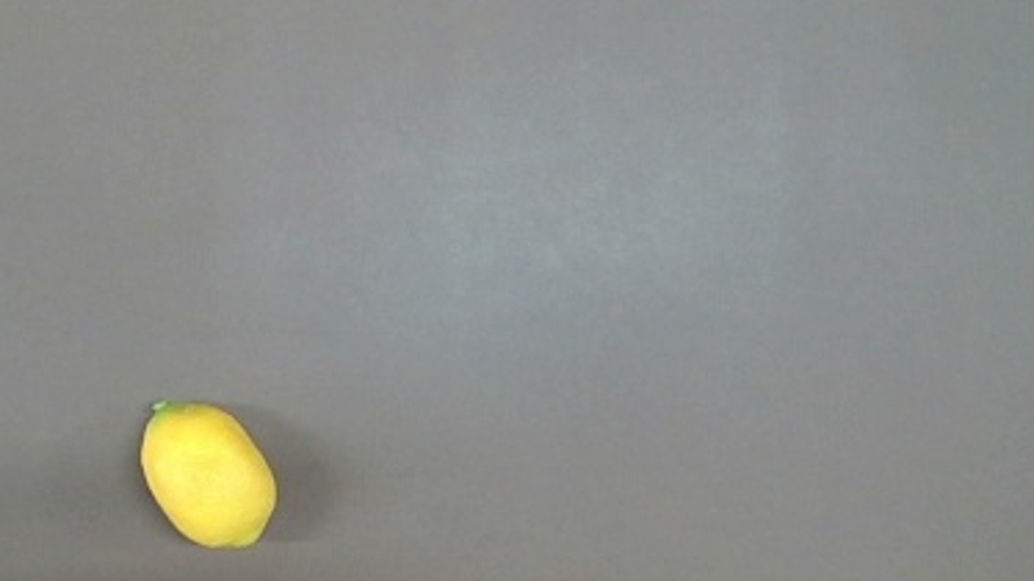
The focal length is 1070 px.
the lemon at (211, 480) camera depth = 56.1 cm
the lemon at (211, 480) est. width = 6.8 cm
